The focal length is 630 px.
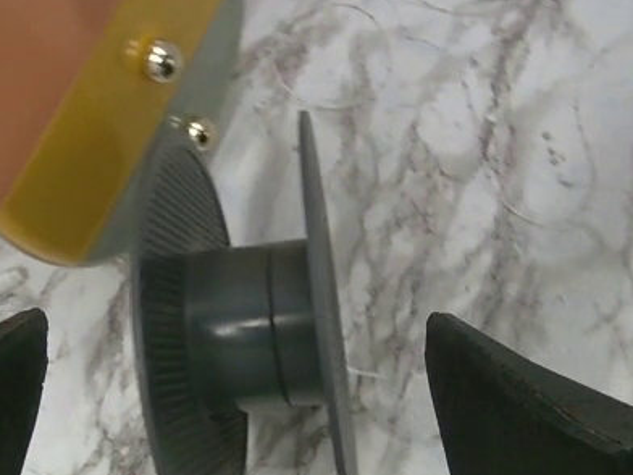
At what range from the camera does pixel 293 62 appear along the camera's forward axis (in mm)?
472

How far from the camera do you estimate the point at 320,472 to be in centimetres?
38.2

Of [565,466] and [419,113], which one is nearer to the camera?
[565,466]

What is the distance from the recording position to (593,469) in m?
0.077

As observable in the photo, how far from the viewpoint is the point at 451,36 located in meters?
0.466

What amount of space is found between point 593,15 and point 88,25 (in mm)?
355

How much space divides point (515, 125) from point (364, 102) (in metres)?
0.104

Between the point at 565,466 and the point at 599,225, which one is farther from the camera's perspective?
the point at 599,225

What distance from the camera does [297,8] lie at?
0.486 metres

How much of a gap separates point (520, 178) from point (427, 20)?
13.8cm

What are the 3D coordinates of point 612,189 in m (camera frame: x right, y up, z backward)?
(0.189, 0.030, -0.421)

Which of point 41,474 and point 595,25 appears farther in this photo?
point 595,25

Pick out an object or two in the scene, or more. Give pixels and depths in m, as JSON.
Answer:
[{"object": "spool", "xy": [251, 332], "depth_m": 0.277}]

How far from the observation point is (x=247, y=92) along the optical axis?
0.467 m

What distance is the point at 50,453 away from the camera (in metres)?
0.398

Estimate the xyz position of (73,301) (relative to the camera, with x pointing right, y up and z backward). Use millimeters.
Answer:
(-170, -45, -429)

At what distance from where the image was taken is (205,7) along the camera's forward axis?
1.180 ft

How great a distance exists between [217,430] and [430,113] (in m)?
0.264
